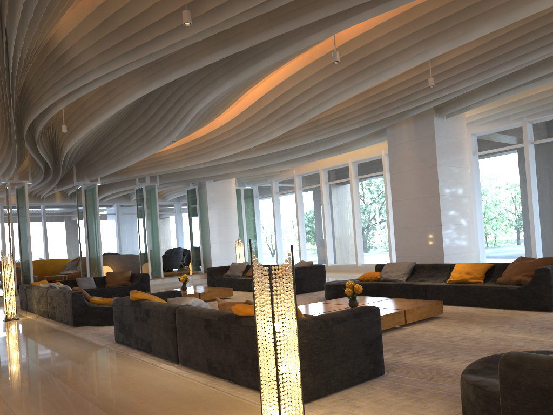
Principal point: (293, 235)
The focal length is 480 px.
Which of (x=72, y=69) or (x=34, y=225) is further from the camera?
(x=34, y=225)

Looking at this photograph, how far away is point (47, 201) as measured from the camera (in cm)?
2053

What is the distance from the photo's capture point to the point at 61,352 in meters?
5.87

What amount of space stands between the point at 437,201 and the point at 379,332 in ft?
22.0

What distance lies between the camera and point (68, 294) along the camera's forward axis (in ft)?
25.7

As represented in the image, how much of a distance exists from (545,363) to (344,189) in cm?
1384

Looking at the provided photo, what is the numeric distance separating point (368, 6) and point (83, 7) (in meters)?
3.28

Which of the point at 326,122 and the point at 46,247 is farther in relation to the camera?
the point at 46,247

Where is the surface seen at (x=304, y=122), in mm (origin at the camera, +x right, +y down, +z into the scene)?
(273, -2608, 11133)

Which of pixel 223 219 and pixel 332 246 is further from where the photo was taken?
pixel 223 219

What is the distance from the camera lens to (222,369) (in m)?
4.09

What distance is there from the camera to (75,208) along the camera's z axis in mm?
21744

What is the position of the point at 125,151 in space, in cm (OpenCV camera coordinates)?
(-432, -217, 1234)

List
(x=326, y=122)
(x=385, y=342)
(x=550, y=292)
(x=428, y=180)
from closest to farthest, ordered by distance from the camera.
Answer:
1. (x=385, y=342)
2. (x=550, y=292)
3. (x=428, y=180)
4. (x=326, y=122)

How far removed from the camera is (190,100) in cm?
829

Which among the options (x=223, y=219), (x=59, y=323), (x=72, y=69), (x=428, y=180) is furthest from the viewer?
(x=223, y=219)

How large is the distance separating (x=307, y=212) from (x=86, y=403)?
1376 cm

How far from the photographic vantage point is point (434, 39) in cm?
629

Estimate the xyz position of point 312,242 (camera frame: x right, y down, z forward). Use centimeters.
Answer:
(71, 26, 1703)

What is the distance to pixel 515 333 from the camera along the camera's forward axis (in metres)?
5.10

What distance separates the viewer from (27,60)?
627 cm

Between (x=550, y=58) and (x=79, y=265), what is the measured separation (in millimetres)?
16038

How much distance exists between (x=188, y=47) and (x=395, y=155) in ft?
19.2
